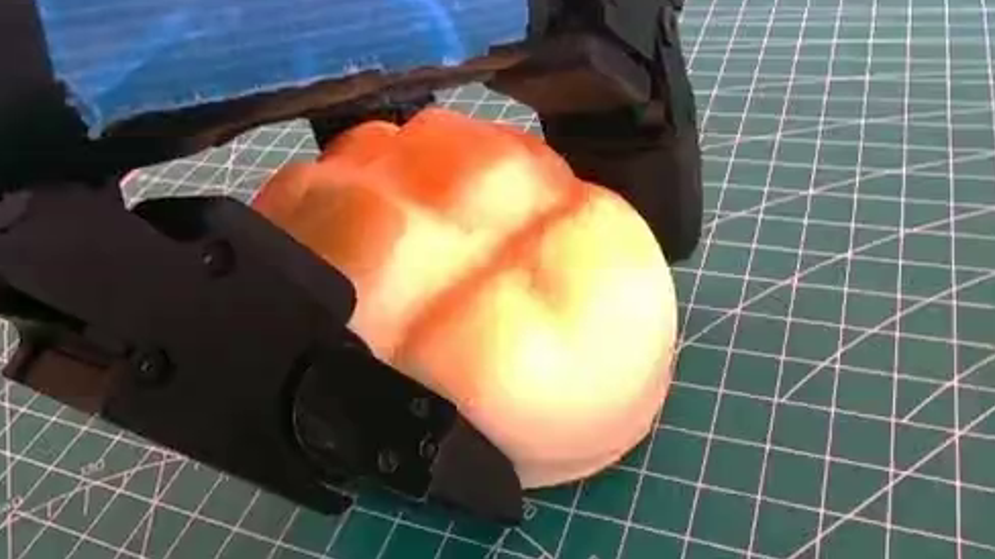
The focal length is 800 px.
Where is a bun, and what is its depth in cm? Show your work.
Location: (480, 290)
Endpoints: (343, 135), (656, 417)
Size in the image = √((656 − 343)² + (417 − 135)²) = 421 px
True size ≈ 7.1 cm
Depth = focal length × true size / size in the image = 800 × 7.1 / 421 = 13.5 cm
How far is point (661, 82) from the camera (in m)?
0.131
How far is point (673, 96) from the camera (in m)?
0.133
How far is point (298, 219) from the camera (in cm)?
11.5
